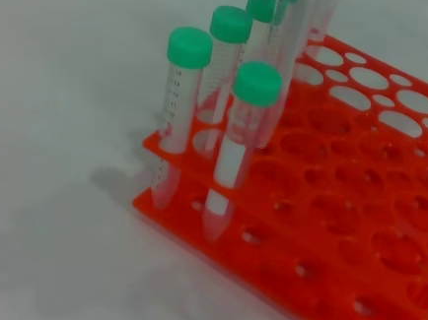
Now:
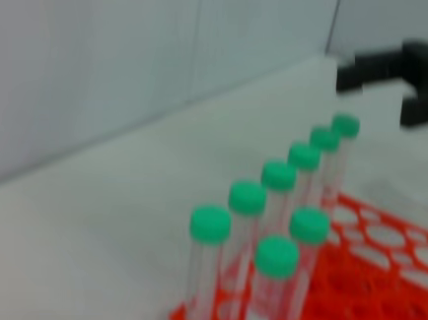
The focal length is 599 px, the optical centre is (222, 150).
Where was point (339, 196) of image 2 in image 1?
[325, 37]
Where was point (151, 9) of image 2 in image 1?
out of view
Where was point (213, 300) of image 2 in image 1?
[189, 129]
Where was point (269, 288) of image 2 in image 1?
[248, 115]
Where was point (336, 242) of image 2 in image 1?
[319, 82]
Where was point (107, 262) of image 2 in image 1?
[81, 91]
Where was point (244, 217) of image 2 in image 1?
[226, 43]
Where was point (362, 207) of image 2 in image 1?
[348, 50]
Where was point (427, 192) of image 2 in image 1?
[415, 40]
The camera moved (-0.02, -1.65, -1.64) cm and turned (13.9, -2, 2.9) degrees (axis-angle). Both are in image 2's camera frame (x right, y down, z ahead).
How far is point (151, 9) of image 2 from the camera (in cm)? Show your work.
Same point in image 1: out of view, so can't triangulate
Estimated depth ≈ 59.3 cm
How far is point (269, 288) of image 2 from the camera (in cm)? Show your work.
Same point in image 1: (248, 115)
Lens distortion: small
With the camera's turn undone = (248, 115) rotated by (-13.9, 2, -2.9) degrees = (272, 260)
Shift in y = 260 − 288 = -28 px
Pixels from centre = 260 − 150 = 110 px
Depth = (focal length × move down − pixels from centre × move ahead) / shift = (599 × (-1.65) − 110 × (-1.64)) / (-28) = (-988.35 − (-180.4)) / (-28) = -807.95 / (-28) = 28.9 cm
